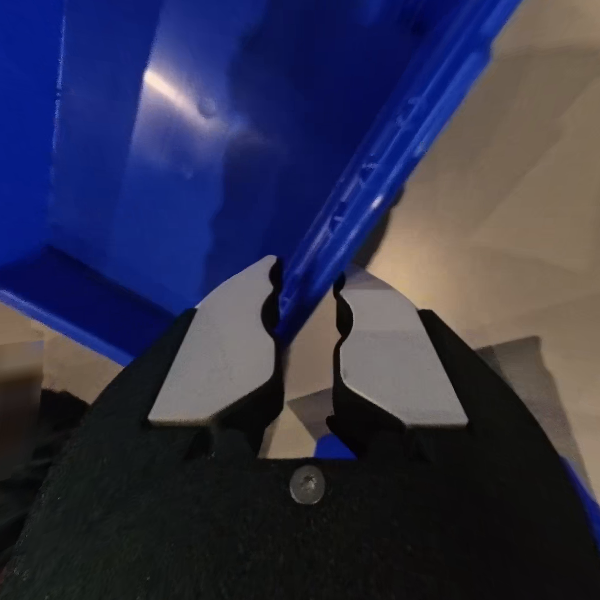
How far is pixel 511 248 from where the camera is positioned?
18.0cm

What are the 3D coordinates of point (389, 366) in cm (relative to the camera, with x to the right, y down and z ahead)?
(2.3, 1.6, 7.5)

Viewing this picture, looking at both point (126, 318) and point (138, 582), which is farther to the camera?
point (126, 318)

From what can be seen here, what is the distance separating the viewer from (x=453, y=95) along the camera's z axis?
0.246ft

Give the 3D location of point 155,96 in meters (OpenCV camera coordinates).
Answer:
(-0.089, -0.127, 0.176)

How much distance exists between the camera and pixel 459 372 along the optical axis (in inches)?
2.86

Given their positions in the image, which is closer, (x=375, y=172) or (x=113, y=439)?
(x=113, y=439)

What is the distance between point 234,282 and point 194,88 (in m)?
0.141

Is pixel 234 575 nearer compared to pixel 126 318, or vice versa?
pixel 234 575

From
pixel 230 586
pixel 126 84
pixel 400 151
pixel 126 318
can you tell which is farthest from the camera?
pixel 126 318

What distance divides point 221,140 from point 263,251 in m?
0.077

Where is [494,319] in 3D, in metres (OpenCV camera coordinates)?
(0.140, 0.012, 0.206)

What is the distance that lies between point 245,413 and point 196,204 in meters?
0.179

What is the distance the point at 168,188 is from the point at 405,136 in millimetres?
177

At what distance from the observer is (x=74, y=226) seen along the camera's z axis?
238 millimetres

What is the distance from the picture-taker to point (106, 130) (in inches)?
7.57

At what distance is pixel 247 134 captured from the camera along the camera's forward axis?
0.578 feet

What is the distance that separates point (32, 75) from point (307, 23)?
0.164 m

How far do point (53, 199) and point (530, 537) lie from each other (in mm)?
312

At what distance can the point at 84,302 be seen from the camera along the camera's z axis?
0.814ft

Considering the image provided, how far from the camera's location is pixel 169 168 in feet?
0.648

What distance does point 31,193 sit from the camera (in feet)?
0.698

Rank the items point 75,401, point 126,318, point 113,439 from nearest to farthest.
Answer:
point 113,439 → point 126,318 → point 75,401
